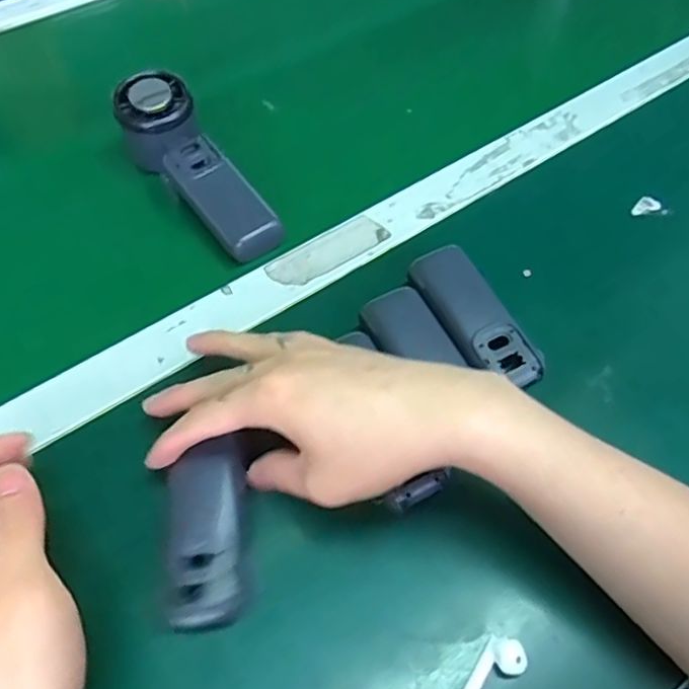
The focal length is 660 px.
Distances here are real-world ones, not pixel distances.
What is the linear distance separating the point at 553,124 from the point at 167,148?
0.301m

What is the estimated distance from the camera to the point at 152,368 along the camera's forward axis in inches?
16.34

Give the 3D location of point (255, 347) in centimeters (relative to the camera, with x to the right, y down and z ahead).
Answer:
(-4.7, 0.2, 36.2)

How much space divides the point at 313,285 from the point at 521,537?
0.684ft

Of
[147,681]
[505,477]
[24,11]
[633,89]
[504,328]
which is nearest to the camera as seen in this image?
[505,477]

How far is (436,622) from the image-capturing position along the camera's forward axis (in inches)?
12.77

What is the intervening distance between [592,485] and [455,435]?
0.062 m

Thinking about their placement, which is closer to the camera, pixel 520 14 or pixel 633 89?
pixel 633 89

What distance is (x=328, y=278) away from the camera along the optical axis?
0.445 meters

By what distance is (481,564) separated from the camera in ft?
1.107

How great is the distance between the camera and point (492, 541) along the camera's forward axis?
341 millimetres

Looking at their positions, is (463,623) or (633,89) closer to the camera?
(463,623)

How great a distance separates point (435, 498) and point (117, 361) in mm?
215

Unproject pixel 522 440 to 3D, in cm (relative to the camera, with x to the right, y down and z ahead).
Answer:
(7.7, 4.2, 28.2)

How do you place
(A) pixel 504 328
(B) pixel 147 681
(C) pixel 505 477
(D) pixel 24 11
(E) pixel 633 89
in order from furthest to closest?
(D) pixel 24 11
(E) pixel 633 89
(A) pixel 504 328
(B) pixel 147 681
(C) pixel 505 477

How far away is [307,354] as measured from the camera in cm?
32.1

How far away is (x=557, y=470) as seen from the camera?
0.921 feet

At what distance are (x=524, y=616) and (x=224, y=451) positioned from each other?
0.176 meters

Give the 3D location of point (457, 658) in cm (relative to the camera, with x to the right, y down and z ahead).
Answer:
(5.4, 15.0, 31.4)

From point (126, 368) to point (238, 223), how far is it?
0.121 metres

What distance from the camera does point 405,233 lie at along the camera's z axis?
0.466 m

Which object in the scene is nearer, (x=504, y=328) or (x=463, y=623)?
(x=463, y=623)

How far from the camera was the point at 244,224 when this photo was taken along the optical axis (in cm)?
45.5
